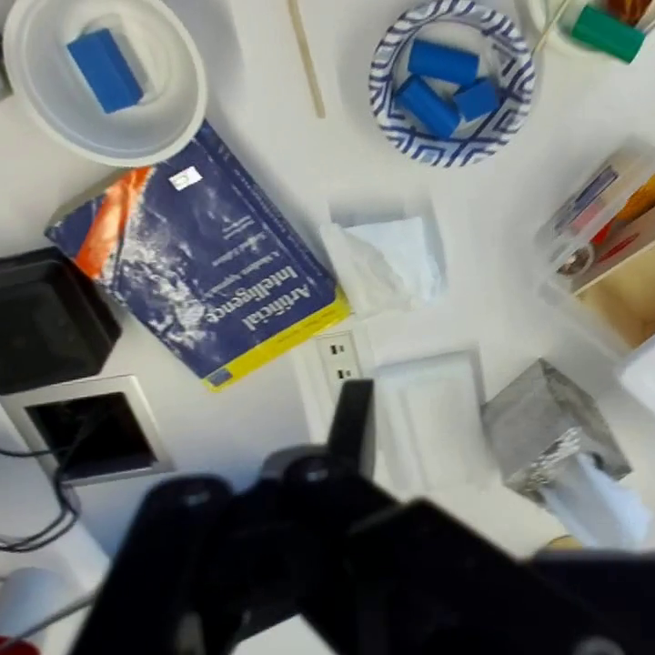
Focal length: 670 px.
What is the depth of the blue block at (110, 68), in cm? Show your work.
True size ≈ 3.8 cm
Edges: (86, 82), (126, 60)
Size in the image = √((126 - 86)² + (82 - 60)²) = 46 px
Distance from the camera = focal length · true size / size in the image = 670 · 3.8 / 46 = 55.3 cm
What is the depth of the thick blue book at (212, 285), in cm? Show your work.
True size ≈ 24.0 cm
Edges: (123, 173), (272, 359)
Size in the image = √((272 - 123)² + (359 - 173)²) = 238 px
Distance from the camera = focal length · true size / size in the image = 670 · 24.0 / 238 = 67.6 cm
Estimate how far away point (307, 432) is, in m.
0.86
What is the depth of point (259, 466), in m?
0.88
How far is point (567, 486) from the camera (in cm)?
74.6
